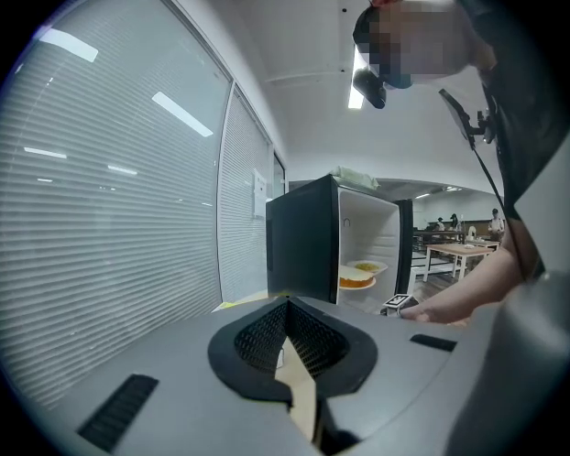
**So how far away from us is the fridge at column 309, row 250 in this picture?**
The camera is 12.1 in from the fridge at column 309, row 250.

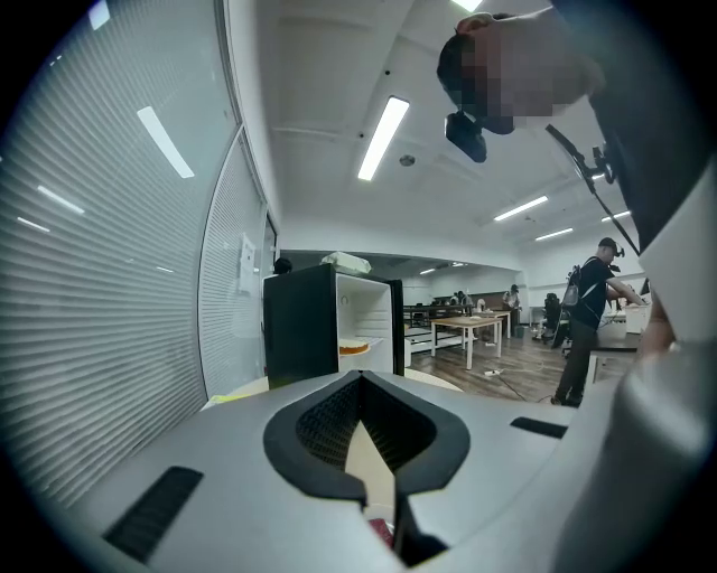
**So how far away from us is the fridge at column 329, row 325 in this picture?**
The camera is 15.8 in from the fridge at column 329, row 325.

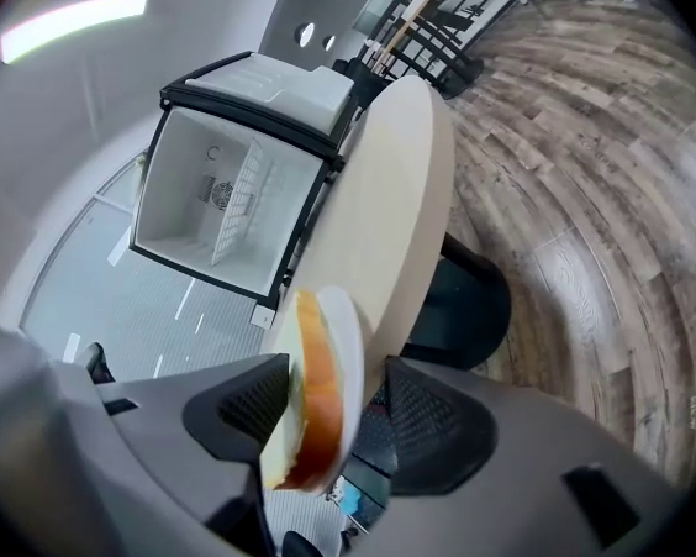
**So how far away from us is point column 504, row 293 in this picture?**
The camera is 24.3 in from point column 504, row 293.

